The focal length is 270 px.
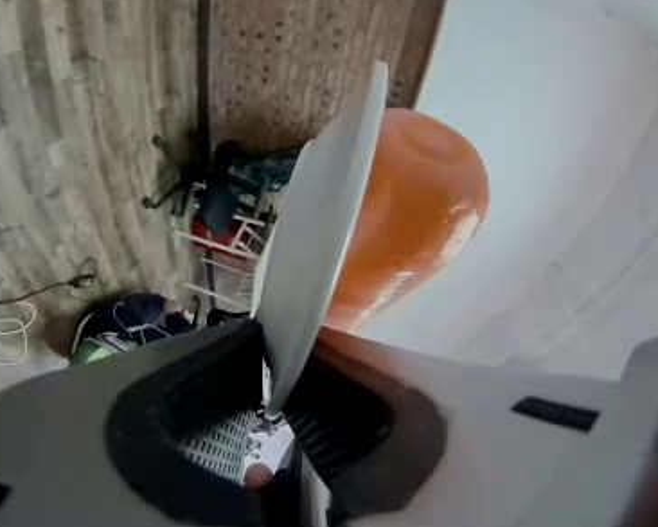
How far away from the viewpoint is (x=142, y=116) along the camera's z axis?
40.84 inches

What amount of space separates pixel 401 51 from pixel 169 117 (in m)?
1.44

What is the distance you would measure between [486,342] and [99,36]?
3864mm

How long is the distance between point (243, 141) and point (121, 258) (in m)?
1.16

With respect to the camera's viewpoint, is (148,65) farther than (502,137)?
No

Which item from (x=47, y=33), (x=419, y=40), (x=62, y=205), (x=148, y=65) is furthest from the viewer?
(x=419, y=40)

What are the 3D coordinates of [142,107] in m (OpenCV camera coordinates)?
(-0.935, -0.772, 1.004)

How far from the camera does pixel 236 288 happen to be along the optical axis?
2.93 m

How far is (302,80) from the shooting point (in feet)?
4.57

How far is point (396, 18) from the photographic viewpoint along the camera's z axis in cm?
110.6

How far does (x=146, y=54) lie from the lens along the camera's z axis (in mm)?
851

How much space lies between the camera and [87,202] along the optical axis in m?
0.89

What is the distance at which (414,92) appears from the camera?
1.41m

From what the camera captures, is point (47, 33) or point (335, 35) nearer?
point (47, 33)

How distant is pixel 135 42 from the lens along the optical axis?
2.455 ft

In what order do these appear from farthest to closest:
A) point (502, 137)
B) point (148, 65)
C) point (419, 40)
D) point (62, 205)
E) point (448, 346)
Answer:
point (448, 346), point (502, 137), point (419, 40), point (148, 65), point (62, 205)

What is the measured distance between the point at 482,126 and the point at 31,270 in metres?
2.34

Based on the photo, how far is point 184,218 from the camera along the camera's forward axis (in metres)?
1.96

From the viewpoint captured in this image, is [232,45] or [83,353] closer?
[83,353]

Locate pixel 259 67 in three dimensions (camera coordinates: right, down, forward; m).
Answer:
(-0.383, -1.195, 1.336)

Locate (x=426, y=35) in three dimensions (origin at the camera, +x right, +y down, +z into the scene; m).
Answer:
(0.615, -1.186, 1.158)

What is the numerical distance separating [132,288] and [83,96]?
126.7 cm

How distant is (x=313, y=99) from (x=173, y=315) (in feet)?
5.06
